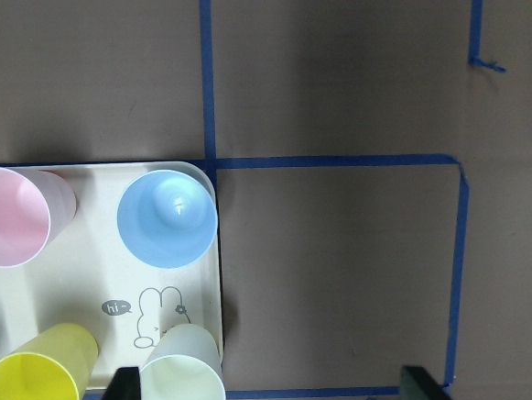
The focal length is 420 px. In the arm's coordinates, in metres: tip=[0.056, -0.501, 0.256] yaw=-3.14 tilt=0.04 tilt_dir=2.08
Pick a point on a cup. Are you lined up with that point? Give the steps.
Cup: at (5, 213)
Where the gripper would land: (250, 243)
Gap right in the image ≈ -0.212 m
Gap up in the image ≈ 0.038 m
Image right, in the arm's axes = (cos(yaw), sin(yaw)) = (cos(-3.14), sin(-3.14)) = (-1.000, -0.002)
Image up, in the arm's axes = (-sin(yaw), cos(yaw)) = (0.002, -1.000)
Move = gap right · image right + gap up · image up = -0.212 · (-1.000, -0.002) + 0.038 · (0.002, -1.000) = (0.212, -0.038) m
Target = tip + move = (0.056, -0.501) + (0.212, -0.038) = (0.268, -0.539) m
Length of the move = √(0.212² + (-0.038)²) = 0.215 m
Lined up (within 0.02 m)? 0.215 ≥ 0.02, so no
